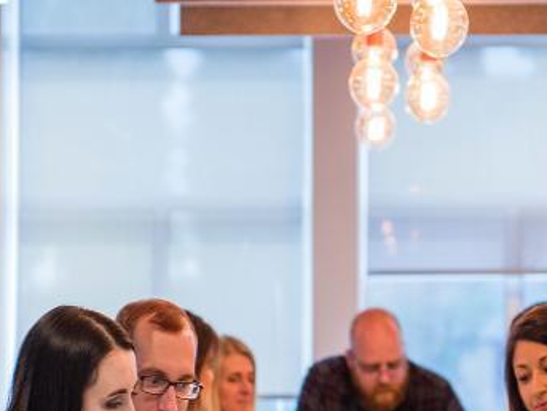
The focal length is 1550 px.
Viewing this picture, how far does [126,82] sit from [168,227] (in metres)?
0.94

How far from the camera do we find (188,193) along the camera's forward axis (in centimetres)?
957

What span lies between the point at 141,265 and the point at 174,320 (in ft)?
20.5

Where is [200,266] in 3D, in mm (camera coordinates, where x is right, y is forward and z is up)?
(-448, 9531, -377)

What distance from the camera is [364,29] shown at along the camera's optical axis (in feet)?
12.1

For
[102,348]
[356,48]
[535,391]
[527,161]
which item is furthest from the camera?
[527,161]

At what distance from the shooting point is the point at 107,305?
952 centimetres

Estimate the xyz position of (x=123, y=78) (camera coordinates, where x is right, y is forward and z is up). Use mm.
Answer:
(-922, 9688, 780)

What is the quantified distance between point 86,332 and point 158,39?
7189 mm

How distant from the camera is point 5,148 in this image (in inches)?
370

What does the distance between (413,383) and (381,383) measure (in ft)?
0.57

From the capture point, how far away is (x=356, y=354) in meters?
6.14

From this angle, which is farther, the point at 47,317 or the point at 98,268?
the point at 98,268

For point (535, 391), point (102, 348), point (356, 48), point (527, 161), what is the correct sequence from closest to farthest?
1. point (102, 348)
2. point (535, 391)
3. point (356, 48)
4. point (527, 161)

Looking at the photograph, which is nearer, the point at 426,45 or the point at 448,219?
the point at 426,45

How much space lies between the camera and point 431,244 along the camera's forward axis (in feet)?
31.0

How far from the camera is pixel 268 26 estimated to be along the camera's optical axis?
744cm

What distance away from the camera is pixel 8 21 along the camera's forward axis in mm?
9580

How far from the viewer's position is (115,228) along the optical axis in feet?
31.4

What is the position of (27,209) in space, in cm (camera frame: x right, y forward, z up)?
(-149, 956, -3)

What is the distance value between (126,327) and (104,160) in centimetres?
636

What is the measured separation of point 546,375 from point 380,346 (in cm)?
251
